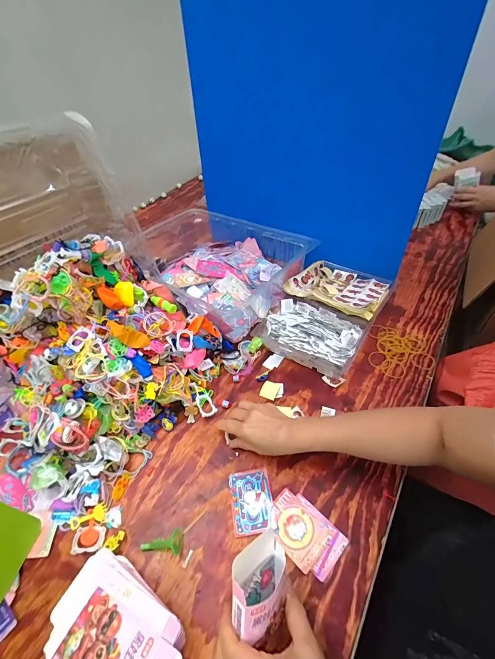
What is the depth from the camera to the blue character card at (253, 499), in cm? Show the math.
Opposite edges: (248, 470), (256, 534)
Physical size parallel to the image plane ~ 9.8 cm
Apparent size = sqrt((256 - 248)**2 + (534 - 470)**2) = 64 px
Focal length ~ 300 px
Depth = focal length * physical size / apparent size = 300 * 9.8 / 64 = 45.9 cm
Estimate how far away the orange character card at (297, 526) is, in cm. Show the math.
Opposite edges: (273, 504), (320, 555)
Physical size parallel to the image plane ~ 9.9 cm
Apparent size = sqrt((320 - 273)**2 + (555 - 504)**2) = 69 px
Depth = focal length * physical size / apparent size = 300 * 9.9 / 69 = 43.0 cm
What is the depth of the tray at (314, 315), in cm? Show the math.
Opposite edges: (382, 279), (326, 383)
Physical size parallel to the image plane ~ 26.9 cm
Apparent size = sqrt((382 - 326)**2 + (383 - 279)**2) = 118 px
Depth = focal length * physical size / apparent size = 300 * 26.9 / 118 = 68.4 cm
